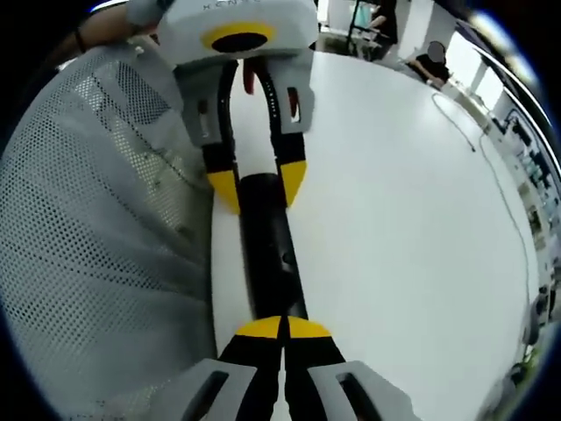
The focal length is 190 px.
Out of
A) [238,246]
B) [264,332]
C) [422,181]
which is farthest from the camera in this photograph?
[422,181]

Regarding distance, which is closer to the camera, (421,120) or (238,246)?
(238,246)

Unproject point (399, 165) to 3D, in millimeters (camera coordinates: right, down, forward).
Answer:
(161, -83, 206)

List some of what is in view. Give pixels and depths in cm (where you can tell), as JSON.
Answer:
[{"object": "remote", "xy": [273, 254], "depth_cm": 14.2}, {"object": "thin cable", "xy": [490, 165]}]

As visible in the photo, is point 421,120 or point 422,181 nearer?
point 422,181

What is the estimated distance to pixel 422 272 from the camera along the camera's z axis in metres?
0.150

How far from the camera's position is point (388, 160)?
0.208 metres

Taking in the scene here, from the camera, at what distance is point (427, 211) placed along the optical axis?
179 mm

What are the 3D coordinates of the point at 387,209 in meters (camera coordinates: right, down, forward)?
(0.115, -0.019, 0.178)

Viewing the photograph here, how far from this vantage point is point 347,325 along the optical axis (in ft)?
0.438

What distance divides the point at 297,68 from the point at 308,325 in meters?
0.153

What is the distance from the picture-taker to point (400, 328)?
129mm

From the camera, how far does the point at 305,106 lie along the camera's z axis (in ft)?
0.351

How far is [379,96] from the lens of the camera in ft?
0.964

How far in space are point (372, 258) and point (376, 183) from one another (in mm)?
89

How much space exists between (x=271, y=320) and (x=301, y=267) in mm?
64

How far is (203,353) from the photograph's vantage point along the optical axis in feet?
0.408

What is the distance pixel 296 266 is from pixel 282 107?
118mm
